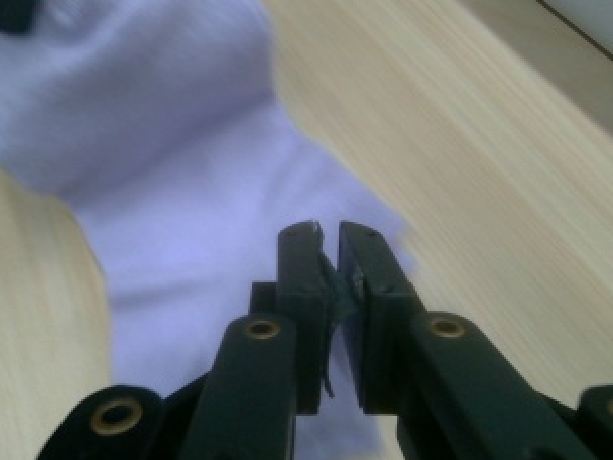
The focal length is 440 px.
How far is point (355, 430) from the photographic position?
0.397 feet

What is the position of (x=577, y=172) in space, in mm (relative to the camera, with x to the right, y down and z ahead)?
(97, -21, 161)

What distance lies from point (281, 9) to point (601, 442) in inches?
7.81

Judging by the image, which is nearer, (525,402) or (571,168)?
(525,402)

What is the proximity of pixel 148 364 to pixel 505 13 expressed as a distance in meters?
0.205

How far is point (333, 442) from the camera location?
122 millimetres

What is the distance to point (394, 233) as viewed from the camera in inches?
5.90

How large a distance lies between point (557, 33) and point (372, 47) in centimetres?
8.1

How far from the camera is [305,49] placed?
187 millimetres

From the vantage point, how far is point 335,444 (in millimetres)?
121

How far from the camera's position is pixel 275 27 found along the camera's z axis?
0.193m

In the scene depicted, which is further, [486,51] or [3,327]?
[486,51]

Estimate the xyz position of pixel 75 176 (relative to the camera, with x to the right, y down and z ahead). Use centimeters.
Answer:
(-7.8, -1.8, 14.4)

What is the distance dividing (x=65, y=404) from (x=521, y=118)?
18.6cm

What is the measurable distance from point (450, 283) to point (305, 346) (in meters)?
0.088

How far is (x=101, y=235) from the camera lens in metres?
0.148

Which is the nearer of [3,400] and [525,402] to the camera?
[525,402]

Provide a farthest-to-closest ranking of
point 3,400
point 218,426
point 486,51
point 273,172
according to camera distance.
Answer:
point 486,51, point 273,172, point 3,400, point 218,426

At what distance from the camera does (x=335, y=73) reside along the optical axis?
181 mm

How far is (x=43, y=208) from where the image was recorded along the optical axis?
0.497 ft

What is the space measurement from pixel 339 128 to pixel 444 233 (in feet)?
0.183

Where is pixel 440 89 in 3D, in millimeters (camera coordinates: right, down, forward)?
(54, -56, 178)

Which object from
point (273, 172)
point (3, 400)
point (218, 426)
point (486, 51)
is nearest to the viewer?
point (218, 426)
